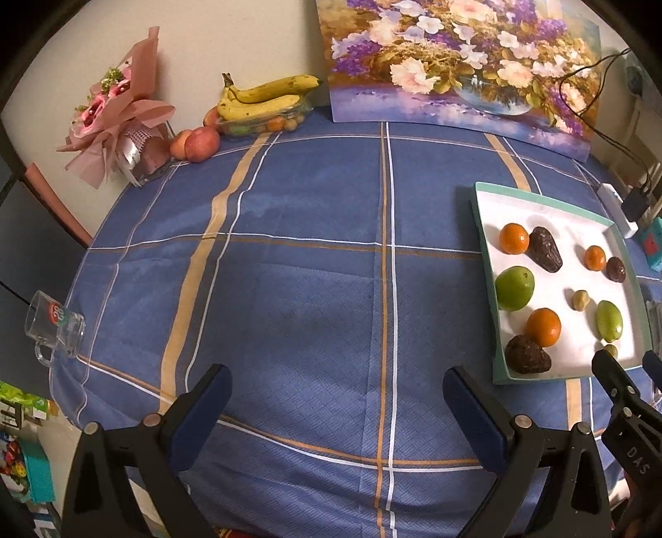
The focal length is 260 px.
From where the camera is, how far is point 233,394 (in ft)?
0.684

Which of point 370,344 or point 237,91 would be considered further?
point 237,91

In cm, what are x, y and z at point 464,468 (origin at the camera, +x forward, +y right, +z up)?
(15.2, 10.8, -14.8)

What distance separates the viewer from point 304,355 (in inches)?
8.65

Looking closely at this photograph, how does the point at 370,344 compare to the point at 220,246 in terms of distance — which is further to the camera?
the point at 220,246

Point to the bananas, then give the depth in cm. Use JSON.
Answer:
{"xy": [265, 97], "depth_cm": 37.1}

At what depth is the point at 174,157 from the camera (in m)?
0.422

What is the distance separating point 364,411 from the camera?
19.1 centimetres

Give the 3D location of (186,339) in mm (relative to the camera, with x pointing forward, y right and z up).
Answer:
(240, -161, -53)

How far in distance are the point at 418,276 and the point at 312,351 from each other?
125 millimetres

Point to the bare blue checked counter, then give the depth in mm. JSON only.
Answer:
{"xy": [290, 289], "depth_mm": 252}

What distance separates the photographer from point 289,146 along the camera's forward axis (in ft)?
1.231

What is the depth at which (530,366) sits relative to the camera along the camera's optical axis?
0.166 metres

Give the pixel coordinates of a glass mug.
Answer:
(54, 329)

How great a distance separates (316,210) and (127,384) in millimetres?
324

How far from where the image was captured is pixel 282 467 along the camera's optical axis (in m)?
0.171

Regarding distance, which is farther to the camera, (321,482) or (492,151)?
(492,151)

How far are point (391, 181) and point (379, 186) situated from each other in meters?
0.019

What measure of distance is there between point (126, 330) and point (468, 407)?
1.229 ft

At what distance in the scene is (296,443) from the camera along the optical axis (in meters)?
0.182
